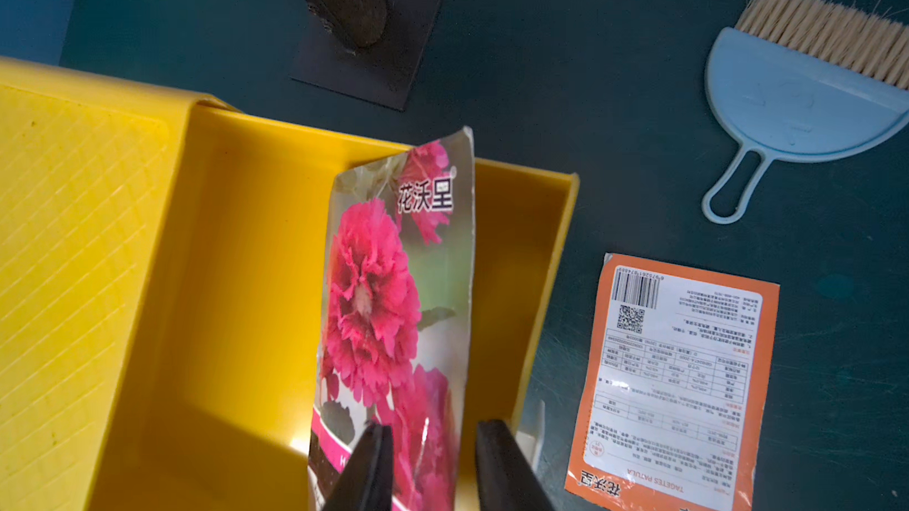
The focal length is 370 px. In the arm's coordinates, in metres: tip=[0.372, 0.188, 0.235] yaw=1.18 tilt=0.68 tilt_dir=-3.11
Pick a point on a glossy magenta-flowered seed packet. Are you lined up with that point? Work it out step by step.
Glossy magenta-flowered seed packet: at (394, 343)
Going straight down, the gripper lands at: (448, 451)
Offset right in the picture ≈ -0.022 m
Offset up in the picture ≈ 0.024 m
Picture right, in the arm's axes = (cos(yaw), sin(yaw)) = (cos(1.18), sin(1.18)) = (0.381, 0.925)
Picture up, in the arm's axes = (-sin(yaw), cos(yaw)) = (-0.925, 0.381)
Move = offset right × picture right + offset up × picture up = -0.022 × (0.381, 0.925) + 0.024 × (-0.925, 0.381) = (-0.031, -0.011) m
New position = tip + move = (0.372, 0.188) + (-0.031, -0.011) = (0.341, 0.177) m
Distance to move = √((-0.031)² + (-0.011)²) = 0.033 m
Lined up (within 0.02 m)? 0.033 ≥ 0.02, so no
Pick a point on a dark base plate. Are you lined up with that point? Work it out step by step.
Dark base plate: at (372, 75)
Going straight down, the gripper lands at: (448, 451)
Offset right in the picture ≈ -0.137 m
Offset up in the picture ≈ 0.244 m
Picture right, in the arm's axes = (cos(yaw), sin(yaw)) = (cos(1.18), sin(1.18)) = (0.381, 0.925)
Picture up, in the arm's axes = (-sin(yaw), cos(yaw)) = (-0.925, 0.381)
Move = offset right × picture right + offset up × picture up = -0.137 × (0.381, 0.925) + 0.244 × (-0.925, 0.381) = (-0.278, -0.034) m
New position = tip + move = (0.372, 0.188) + (-0.278, -0.034) = (0.094, 0.154) m
Distance to move = √((-0.278)² + (-0.034)²) = 0.280 m
Lined up (within 0.02 m)? 0.280 ≥ 0.02, so no
